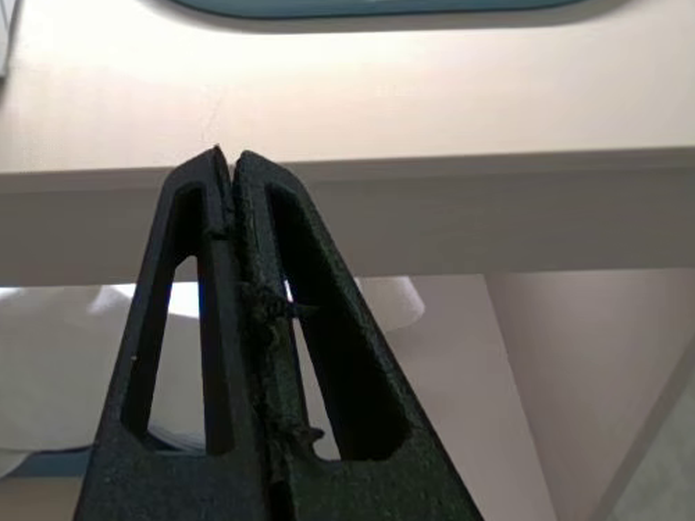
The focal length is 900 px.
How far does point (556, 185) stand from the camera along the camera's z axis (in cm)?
52.4

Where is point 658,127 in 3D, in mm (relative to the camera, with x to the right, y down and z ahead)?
(161, -72, 525)

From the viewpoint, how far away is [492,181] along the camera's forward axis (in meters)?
0.515

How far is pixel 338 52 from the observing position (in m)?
0.551

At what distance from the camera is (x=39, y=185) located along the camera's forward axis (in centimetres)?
46.7

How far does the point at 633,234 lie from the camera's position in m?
0.569

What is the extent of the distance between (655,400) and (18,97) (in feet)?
1.677

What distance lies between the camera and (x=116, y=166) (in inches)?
18.47

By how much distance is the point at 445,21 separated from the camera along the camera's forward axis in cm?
57.9

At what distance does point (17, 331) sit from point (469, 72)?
436 millimetres

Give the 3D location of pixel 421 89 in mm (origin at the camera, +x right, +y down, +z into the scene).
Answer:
(39, -98, 533)

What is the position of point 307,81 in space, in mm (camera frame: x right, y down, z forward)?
(-25, -105, 530)

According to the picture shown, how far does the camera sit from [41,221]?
48.6 cm

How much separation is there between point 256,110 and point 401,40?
0.110m

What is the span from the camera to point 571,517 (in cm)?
88.8
